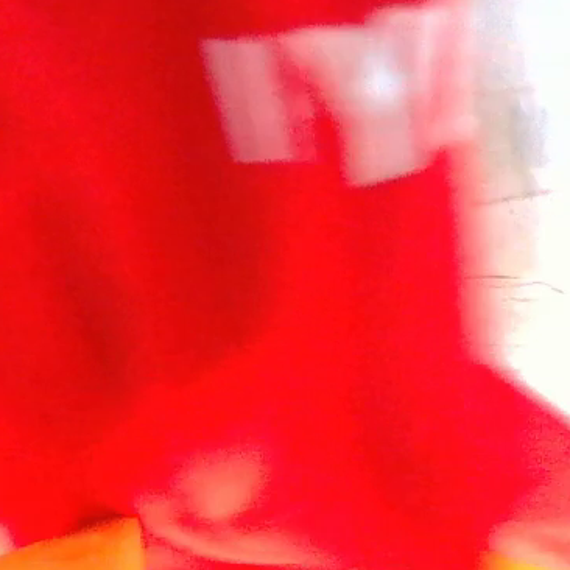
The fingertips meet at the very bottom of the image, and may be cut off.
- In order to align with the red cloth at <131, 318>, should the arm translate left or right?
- left
